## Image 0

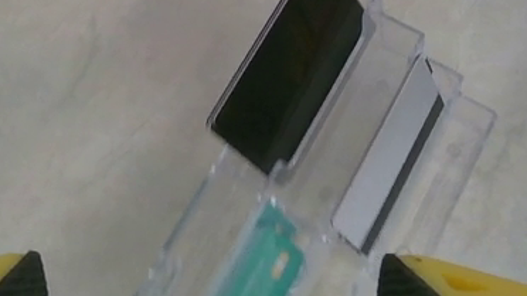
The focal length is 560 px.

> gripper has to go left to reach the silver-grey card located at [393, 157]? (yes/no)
no
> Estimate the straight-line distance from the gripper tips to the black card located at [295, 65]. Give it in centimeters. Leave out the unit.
14.2
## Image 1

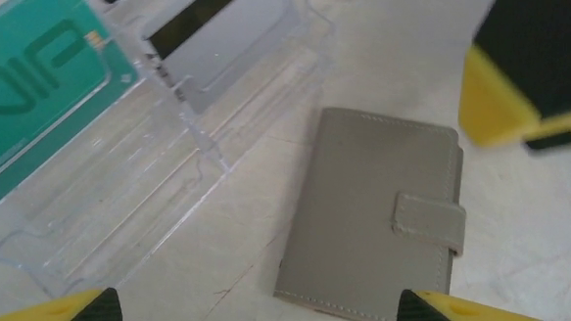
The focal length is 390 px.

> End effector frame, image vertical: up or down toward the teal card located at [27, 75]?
up
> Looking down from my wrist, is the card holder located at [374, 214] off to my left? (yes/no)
no
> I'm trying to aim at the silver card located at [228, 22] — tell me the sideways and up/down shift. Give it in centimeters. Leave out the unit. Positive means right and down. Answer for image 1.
-1.4, -5.3
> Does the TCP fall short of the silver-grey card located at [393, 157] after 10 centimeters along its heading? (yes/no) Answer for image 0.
yes
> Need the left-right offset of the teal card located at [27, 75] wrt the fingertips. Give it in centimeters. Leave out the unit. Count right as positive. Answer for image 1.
-9.2
